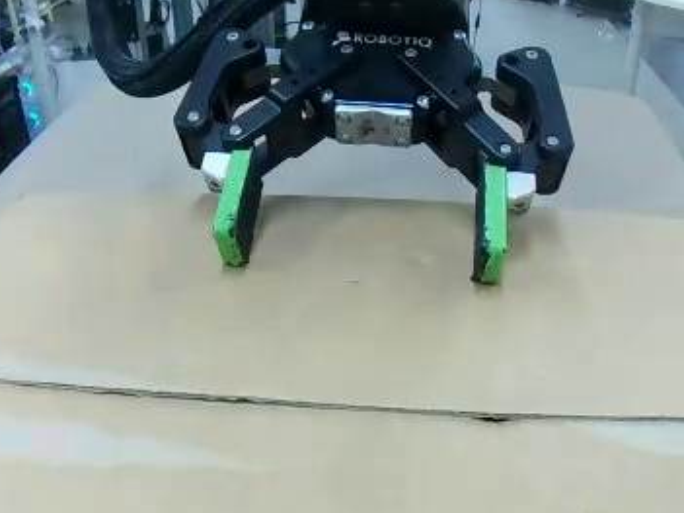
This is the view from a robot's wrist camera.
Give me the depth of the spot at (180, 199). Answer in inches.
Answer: Around 12.0in
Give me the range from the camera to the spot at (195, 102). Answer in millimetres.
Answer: Around 268mm
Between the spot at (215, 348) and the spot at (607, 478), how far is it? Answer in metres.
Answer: Around 0.126m
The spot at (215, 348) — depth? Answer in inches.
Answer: Around 8.7in
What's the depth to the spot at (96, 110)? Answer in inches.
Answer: Around 26.5in
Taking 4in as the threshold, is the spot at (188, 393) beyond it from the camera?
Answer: Yes
